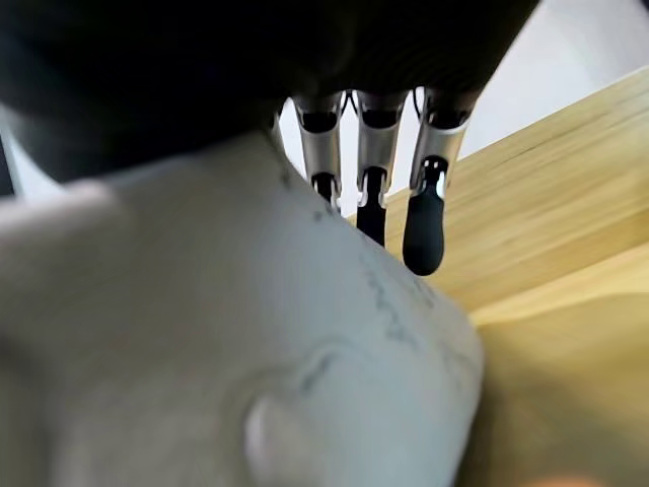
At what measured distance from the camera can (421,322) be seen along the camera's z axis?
0.105 meters

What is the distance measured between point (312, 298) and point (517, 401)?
0.366 feet

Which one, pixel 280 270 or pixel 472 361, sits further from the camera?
pixel 472 361

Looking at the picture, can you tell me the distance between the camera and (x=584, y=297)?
0.151 metres

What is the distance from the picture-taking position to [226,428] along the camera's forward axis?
0.181 feet

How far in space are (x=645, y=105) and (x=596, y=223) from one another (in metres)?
0.061

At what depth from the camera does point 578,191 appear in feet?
0.559

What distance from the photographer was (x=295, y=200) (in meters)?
0.073

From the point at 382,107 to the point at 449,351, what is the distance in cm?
9.7

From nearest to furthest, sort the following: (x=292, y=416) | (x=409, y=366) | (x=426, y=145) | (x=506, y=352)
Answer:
(x=292, y=416) → (x=409, y=366) → (x=426, y=145) → (x=506, y=352)

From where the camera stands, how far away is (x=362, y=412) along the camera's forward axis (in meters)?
0.073

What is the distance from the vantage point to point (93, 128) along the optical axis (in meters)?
0.069

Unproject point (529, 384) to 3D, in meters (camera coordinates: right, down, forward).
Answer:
(0.087, 0.049, 0.127)

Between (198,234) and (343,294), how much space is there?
3.8 centimetres

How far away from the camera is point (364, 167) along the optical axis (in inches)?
5.61

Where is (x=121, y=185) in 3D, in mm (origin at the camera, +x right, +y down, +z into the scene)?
(-32, -13, 56)

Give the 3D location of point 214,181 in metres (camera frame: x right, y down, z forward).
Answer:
(-0.018, -0.015, 0.061)

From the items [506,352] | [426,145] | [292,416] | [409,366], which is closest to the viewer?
[292,416]

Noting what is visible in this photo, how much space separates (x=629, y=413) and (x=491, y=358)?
71 mm

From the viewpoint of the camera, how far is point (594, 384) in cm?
9.4

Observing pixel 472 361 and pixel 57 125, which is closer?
pixel 57 125

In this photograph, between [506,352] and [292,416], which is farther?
[506,352]

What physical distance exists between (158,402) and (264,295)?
2.5 centimetres
